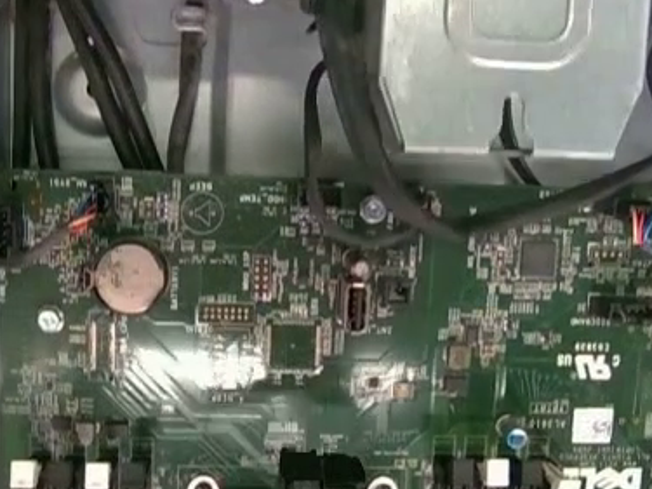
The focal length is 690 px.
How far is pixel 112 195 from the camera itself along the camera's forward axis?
199 mm

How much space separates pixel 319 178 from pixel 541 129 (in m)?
0.089

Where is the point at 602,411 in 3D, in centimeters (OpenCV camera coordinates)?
(8.9, 5.4, 22.9)

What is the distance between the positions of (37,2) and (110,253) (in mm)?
81

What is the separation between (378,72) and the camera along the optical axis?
12.2 centimetres

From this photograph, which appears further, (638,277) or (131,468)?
(638,277)

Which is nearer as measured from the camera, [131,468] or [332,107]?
[131,468]

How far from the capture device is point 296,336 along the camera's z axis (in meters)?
0.213

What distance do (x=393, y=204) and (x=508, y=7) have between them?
0.162 feet

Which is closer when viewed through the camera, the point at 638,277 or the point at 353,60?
the point at 353,60

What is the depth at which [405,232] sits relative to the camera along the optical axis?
21.0 centimetres

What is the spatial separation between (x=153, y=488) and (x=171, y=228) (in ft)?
0.269

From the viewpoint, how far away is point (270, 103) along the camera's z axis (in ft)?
0.709

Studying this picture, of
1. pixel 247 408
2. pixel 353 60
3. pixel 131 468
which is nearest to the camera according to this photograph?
pixel 353 60

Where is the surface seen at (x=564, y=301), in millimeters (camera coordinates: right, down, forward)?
(75, 18, 222)

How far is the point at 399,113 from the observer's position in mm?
123

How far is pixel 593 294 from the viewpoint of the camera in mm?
223

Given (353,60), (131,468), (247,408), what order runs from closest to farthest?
(353,60)
(131,468)
(247,408)

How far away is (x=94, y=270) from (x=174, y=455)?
0.209 ft

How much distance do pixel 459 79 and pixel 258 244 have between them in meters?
0.100

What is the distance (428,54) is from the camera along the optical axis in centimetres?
12.2

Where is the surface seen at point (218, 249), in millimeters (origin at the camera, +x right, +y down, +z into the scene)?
(-33, 1, 206)

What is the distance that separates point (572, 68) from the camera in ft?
0.412
